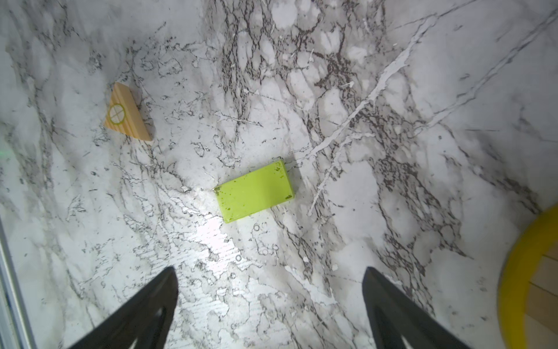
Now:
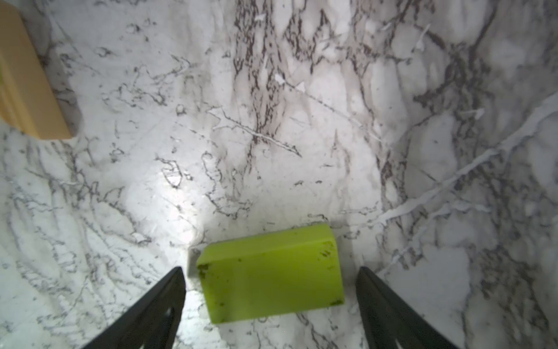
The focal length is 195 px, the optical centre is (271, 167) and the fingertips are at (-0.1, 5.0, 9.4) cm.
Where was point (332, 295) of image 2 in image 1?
[286, 193]
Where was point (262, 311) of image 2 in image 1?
[250, 209]
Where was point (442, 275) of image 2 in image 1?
[358, 180]
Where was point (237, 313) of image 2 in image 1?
[237, 213]
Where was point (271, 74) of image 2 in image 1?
[241, 89]
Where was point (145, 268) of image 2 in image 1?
[189, 206]
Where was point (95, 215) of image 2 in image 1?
[162, 180]
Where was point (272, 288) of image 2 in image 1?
[253, 194]
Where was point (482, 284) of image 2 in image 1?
[385, 182]
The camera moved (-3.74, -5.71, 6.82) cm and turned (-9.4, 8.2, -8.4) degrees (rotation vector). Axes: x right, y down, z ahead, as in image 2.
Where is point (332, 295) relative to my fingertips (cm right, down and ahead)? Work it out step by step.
Match in image 1: (286, 193)
Lens distortion: small
With the camera's turn undone = (286, 193) rotated by (9.4, -8.2, 8.4) degrees = (256, 161)
Disparity in y = 161 - 295 = -134 px
Pixels from centre = 161 - 167 = -6 px
Depth = (focal length * move down - pixels from centre * move ahead) / disparity = (195 * (-5.71) - (-6) * 6.82) / (-134) = (-1113.45 - (-40.92)) / (-134) = -1072.53 / (-134) = 8.0 cm
Right of the camera ~ 2.5 cm
Down from the camera ~ 4.9 cm
From the fingertips = (right, down, depth) - fingertips = (2.5, 4.9, 8.0) - (-0.1, 5.0, 9.4) = (2.6, -0.1, -1.4) cm
Between the fingers? maybe
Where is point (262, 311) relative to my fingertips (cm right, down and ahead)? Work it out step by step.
Match in image 1: (250, 209)
Lens distortion: small
With the camera's turn undone = (250, 209) rotated by (9.4, -8.2, 8.4) degrees = (218, 172)
Disparity in y = 172 - 311 = -139 px
Pixels from centre = 172 - 167 = 5 px
Depth = (focal length * move down - pixels from centre * move ahead) / disparity = (195 * (-5.71) - 5 * 6.82) / (-139) = (-1113.45 - 34.1) / (-139) = -1147.55 / (-139) = 8.3 cm
Right of the camera ~ -0.4 cm
Down from the camera ~ 5.8 cm
From the fingertips = (right, down, depth) - fingertips = (-0.4, 5.8, 8.3) - (-0.1, 5.0, 9.4) = (-0.3, 0.8, -1.1) cm
Between the fingers? yes
